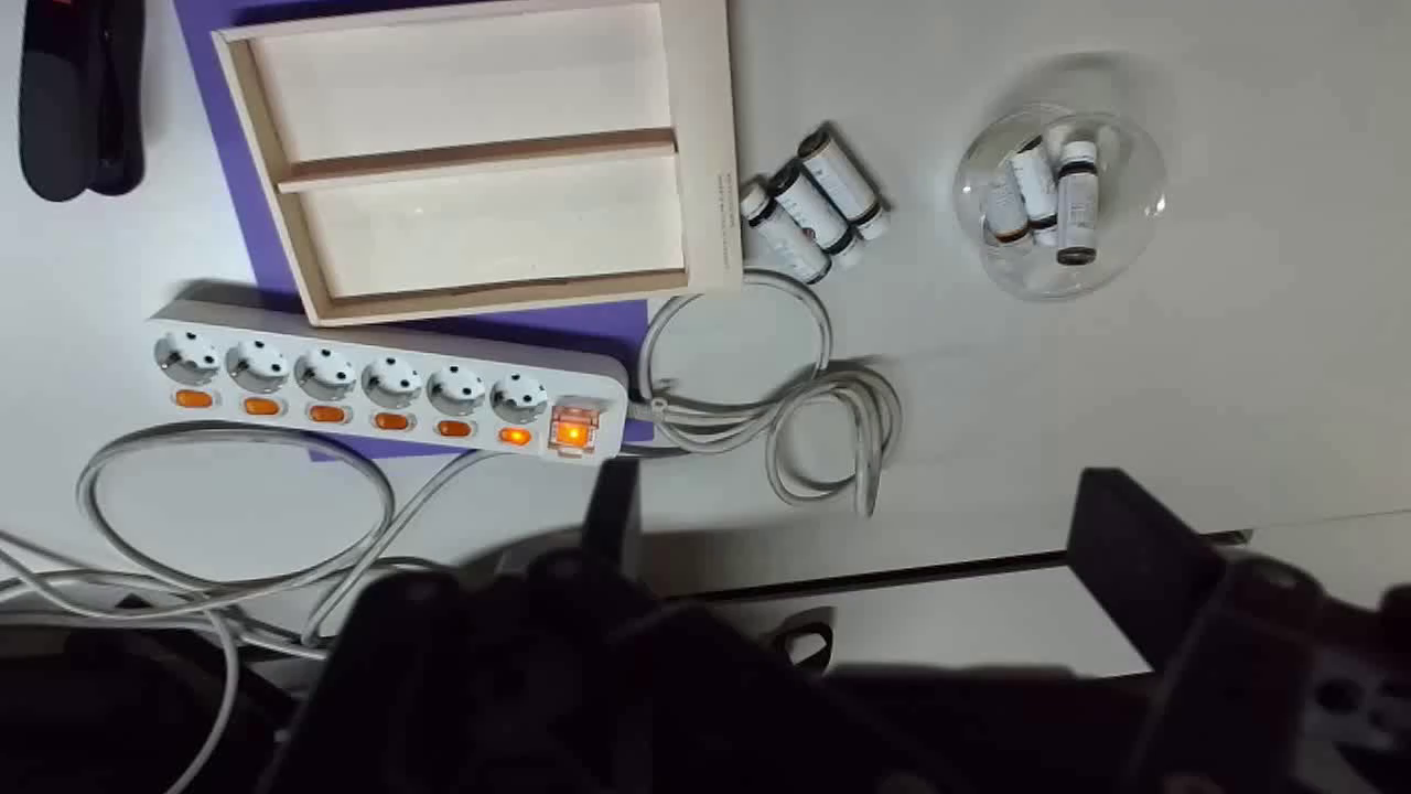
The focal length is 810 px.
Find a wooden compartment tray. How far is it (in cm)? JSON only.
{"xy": [706, 142], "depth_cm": 49.7}
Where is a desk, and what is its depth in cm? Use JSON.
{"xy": [991, 407], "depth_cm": 65.1}
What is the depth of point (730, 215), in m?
0.52
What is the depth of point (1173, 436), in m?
0.69
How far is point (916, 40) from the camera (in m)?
0.51
